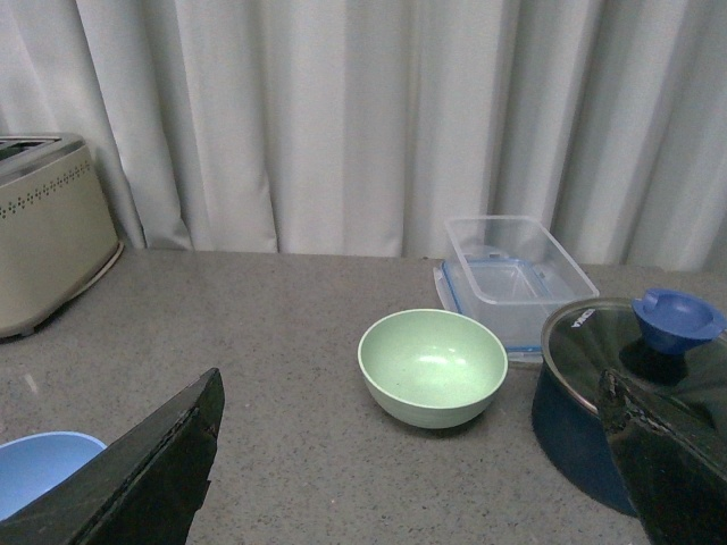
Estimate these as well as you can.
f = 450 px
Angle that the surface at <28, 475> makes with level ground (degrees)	63
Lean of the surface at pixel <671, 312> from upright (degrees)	69
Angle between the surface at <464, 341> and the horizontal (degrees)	68
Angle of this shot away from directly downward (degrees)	61
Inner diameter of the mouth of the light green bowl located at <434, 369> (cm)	13
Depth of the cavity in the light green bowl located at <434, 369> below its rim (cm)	5
